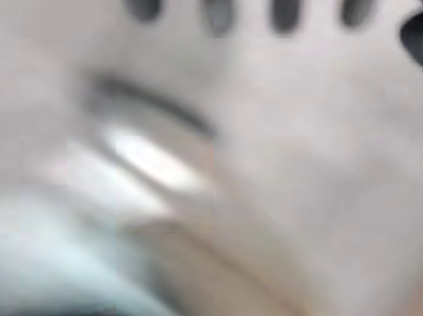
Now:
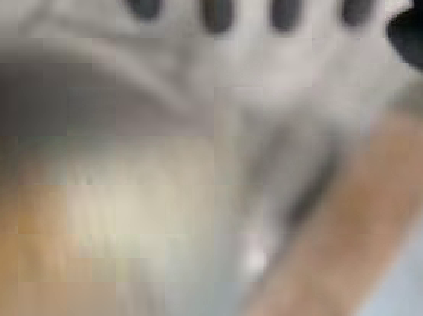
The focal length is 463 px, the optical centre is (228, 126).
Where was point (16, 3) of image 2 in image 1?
[160, 109]
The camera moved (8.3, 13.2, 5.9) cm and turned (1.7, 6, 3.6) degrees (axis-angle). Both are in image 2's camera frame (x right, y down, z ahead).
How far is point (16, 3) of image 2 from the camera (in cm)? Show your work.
Match in image 1: (160, 109)
Lens distortion: small
With the camera's turn undone = (160, 109) rotated by (-1.7, -6, -3.6) degrees = (109, 128)
Parallax in y = 128 - 3 = 125 px
Pixels from centre = 128 - 126 = 2 px
Depth = (focal length * move down - pixels from centre * move ahead) / parallax = (463 * 13.2 - 2 * 5.9) / 125 = (6111.6 - 11.8) / 125 = 6099.8 / 125 = 48.8 cm
